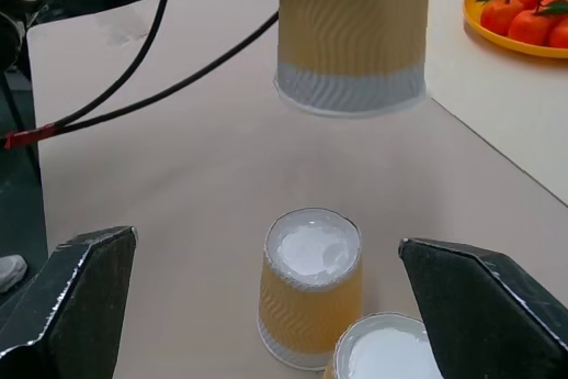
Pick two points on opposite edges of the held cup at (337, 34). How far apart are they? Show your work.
True span ≈ 8.3 cm
Edge pixels: (278, 32), (424, 38)
Apparent span = √((424 - 278)² + (38 - 32)²) = 146 px
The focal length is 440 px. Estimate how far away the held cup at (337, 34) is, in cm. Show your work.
Distance from the camera = focal length × true span / apparent span = 440 × 8.3 / 146 = 25.0 cm
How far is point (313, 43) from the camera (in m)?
0.245
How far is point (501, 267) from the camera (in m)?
0.072
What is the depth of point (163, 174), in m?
0.394
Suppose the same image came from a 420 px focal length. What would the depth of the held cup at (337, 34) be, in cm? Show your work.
Distance from the camera = focal length × true span / apparent span = 420 × 8.3 / 146 = 23.9 cm
